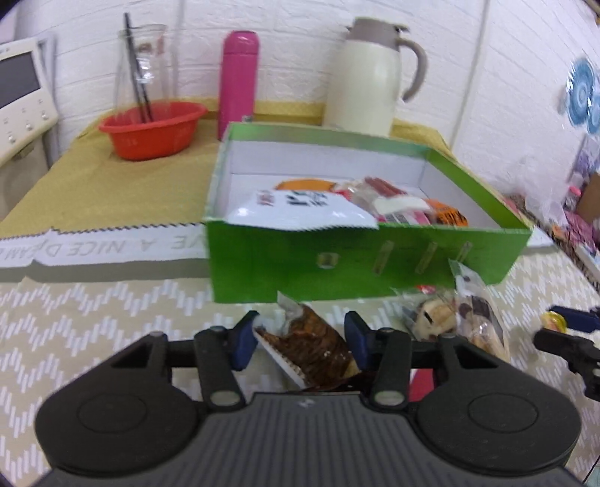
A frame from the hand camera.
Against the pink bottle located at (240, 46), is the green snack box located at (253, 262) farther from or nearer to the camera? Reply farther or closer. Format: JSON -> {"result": "closer"}
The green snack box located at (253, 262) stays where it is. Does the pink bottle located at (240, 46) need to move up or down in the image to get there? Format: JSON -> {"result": "down"}
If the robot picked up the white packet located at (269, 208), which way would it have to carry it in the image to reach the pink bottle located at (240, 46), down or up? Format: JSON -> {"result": "up"}
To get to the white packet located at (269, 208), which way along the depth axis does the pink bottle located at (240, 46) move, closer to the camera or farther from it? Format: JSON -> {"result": "closer"}
